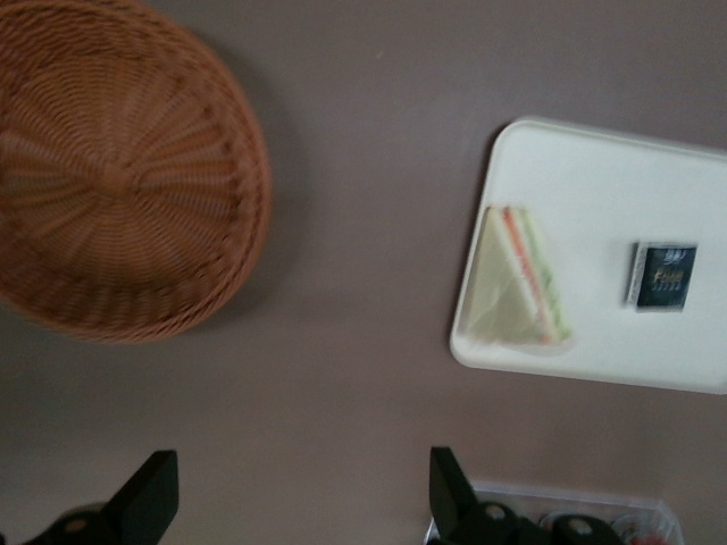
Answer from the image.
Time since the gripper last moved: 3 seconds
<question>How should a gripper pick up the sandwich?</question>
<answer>Gently, without squashing it</answer>
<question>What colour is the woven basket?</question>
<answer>Orange-brown</answer>
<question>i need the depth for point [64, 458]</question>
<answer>50.3 centimeters.</answer>
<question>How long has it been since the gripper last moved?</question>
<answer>3 seconds</answer>
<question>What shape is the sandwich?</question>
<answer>A triangular wedge</answer>
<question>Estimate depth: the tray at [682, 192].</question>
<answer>46.7 centimeters.</answer>
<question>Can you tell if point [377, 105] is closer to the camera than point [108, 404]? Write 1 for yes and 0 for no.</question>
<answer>1</answer>
